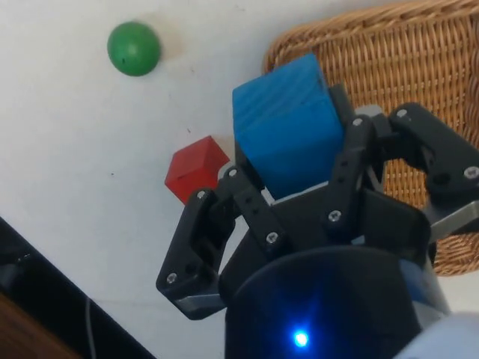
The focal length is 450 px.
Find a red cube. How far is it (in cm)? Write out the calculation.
Location: (195, 168)
Endpoints: (166, 186), (225, 153)
Apparent size = √((225 − 166)² + (186 − 153)²) = 68 px
Actual size ≈ 7.2 cm
Depth = focal length × actual size ÷ apparent size = 450 × 7.2 ÷ 68 = 47.6 cm
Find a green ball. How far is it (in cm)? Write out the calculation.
Location: (133, 48)
Endpoints: (108, 55), (159, 42)
Apparent size = √((159 − 108)² + (55 − 42)²) = 53 px
Actual size ≈ 4.3 cm
Depth = focal length × actual size ÷ apparent size = 450 × 4.3 ÷ 53 = 36.5 cm
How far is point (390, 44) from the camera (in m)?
0.370
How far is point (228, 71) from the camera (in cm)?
41.7
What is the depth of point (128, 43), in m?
0.368
